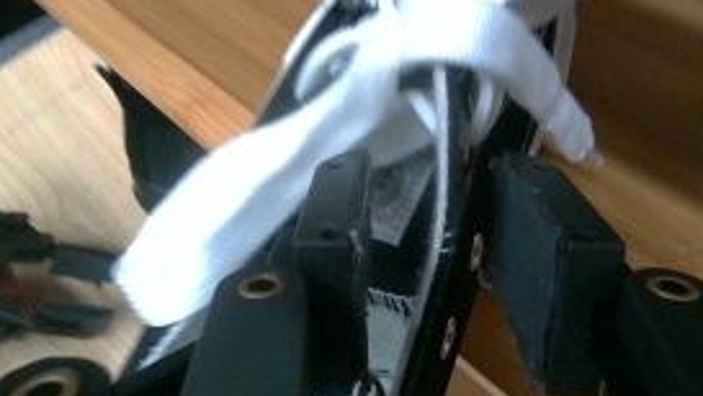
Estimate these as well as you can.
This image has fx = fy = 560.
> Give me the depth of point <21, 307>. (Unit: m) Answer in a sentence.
The distance from the camera to point <21, 307> comes out to 0.335 metres.
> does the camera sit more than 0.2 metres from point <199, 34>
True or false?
True
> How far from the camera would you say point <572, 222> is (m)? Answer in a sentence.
Relative to the camera, point <572, 222> sits at a depth of 0.076 metres.
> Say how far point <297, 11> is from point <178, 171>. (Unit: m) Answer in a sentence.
Point <297, 11> and point <178, 171> sit about 0.150 metres from each other.
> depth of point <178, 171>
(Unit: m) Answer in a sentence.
From the viewpoint of this photo, point <178, 171> is 0.350 metres away.
